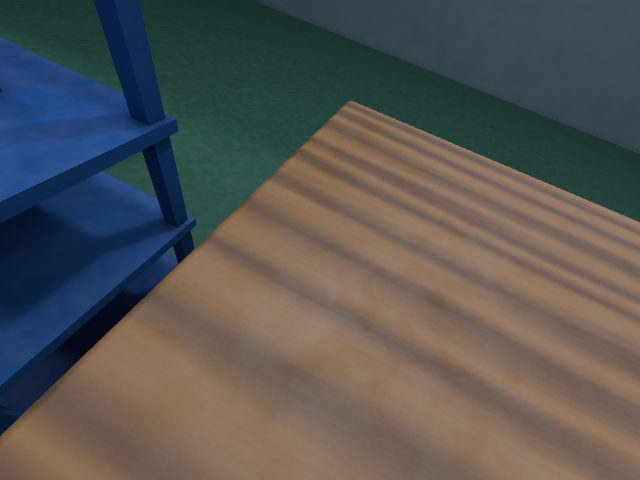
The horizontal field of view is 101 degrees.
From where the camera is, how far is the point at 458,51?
371.5 centimetres

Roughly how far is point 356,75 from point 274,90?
126.6 centimetres

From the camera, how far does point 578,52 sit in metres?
3.285

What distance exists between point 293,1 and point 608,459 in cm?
549.9

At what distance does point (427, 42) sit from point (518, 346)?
481.2 centimetres

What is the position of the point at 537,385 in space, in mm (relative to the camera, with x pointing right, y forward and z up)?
(152, 185, -101)

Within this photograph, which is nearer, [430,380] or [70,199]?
[430,380]

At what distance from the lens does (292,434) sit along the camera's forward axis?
0.137 metres

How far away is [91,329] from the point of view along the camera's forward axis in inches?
27.25

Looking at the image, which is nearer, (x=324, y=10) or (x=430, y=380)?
(x=430, y=380)

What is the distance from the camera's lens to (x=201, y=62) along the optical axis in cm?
239.7

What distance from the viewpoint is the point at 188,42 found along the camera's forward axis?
2.619m

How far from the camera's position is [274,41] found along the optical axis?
3226 mm

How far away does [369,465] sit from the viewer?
0.445 feet

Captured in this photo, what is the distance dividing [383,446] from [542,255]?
26.2 centimetres

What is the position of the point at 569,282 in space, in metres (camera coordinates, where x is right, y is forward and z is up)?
(0.247, 0.262, -0.042)

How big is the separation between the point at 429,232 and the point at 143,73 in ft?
1.519

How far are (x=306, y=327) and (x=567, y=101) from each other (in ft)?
17.078

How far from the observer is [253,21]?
3.558m

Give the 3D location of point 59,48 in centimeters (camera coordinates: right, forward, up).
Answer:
(-196.7, 200.0, 144.6)

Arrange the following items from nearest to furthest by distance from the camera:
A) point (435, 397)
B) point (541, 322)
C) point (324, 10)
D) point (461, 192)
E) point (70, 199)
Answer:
point (435, 397)
point (541, 322)
point (461, 192)
point (70, 199)
point (324, 10)

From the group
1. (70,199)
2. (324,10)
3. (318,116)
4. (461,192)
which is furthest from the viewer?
(324,10)

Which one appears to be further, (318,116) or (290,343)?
(318,116)
